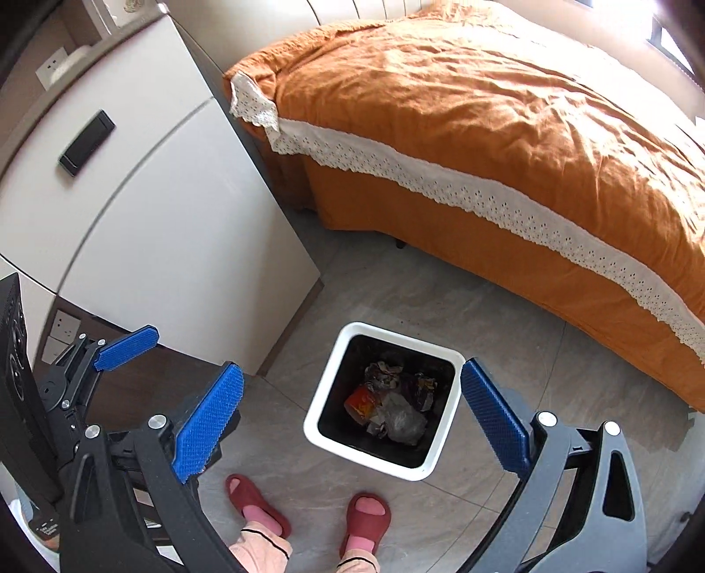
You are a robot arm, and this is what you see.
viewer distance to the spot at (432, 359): 408mm.
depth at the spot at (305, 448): 617mm.
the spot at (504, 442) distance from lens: 66mm.
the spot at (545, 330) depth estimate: 613mm.
